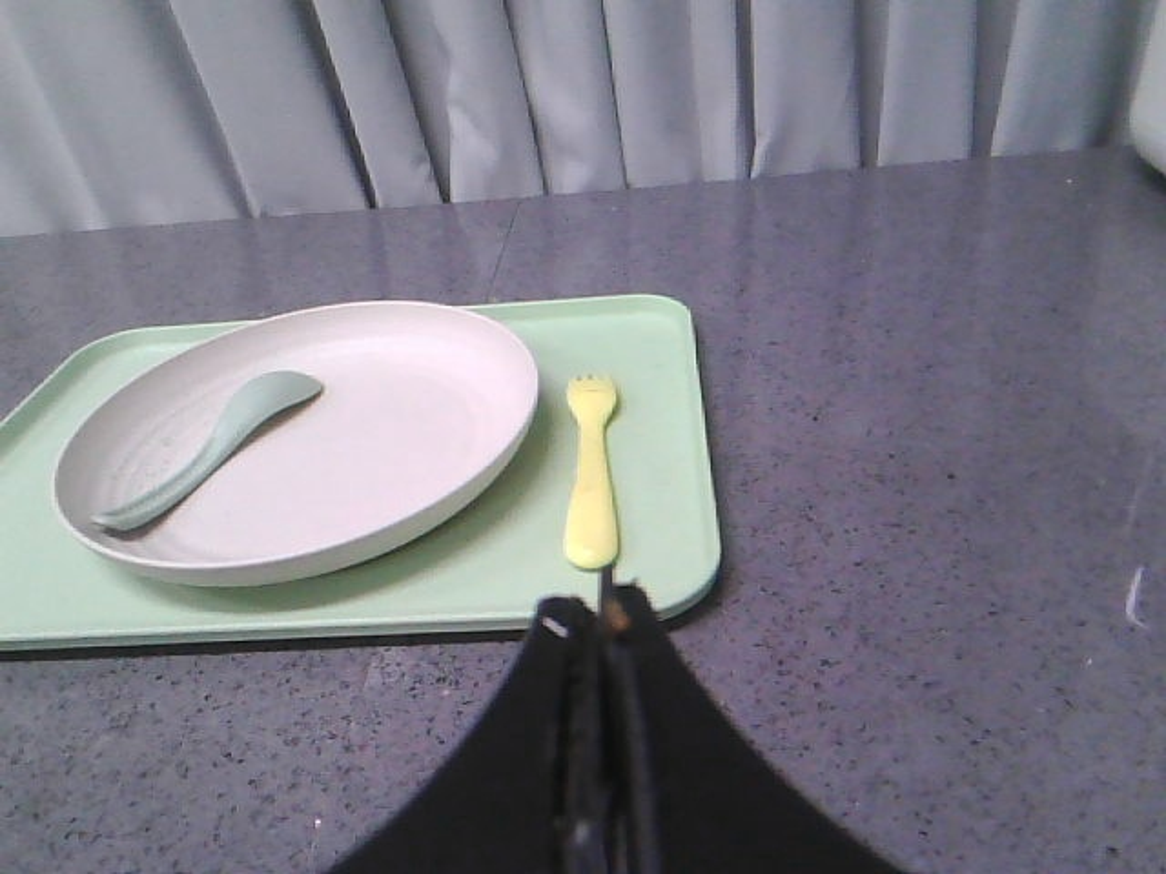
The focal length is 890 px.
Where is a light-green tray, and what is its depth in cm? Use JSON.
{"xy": [480, 572], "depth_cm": 36.8}
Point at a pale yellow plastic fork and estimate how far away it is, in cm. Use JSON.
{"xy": [593, 528], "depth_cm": 37.7}
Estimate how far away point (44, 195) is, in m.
0.802
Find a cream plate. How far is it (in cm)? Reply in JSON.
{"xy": [423, 410], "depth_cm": 47.2}
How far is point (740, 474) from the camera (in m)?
0.408
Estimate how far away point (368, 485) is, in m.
0.422
